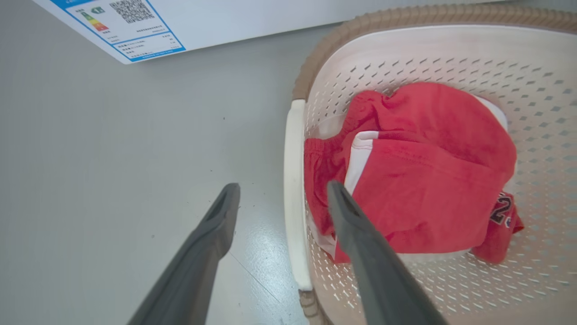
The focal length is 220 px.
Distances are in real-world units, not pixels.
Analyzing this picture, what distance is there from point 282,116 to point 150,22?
6.63 inches

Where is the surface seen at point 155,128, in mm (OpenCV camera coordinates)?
(-179, -58, 297)

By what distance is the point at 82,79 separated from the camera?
0.985ft

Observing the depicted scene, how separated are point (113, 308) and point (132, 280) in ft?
0.168

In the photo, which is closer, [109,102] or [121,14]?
[121,14]

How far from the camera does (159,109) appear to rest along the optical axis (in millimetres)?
296

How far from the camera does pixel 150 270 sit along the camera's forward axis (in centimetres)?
28.7

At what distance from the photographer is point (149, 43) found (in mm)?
234

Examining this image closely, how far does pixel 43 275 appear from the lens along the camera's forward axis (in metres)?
0.293

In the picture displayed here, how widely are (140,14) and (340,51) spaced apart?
183mm

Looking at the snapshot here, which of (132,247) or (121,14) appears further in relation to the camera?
(132,247)

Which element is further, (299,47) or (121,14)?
(299,47)

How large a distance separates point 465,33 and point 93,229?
1.575ft

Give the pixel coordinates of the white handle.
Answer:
(295, 235)

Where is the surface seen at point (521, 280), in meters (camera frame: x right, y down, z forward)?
(0.238, 0.110, 0.207)

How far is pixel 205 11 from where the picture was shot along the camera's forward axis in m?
0.210

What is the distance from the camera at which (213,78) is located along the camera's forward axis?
294 millimetres

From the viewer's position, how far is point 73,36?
29.9 centimetres

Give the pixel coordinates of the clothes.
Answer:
[428,180]
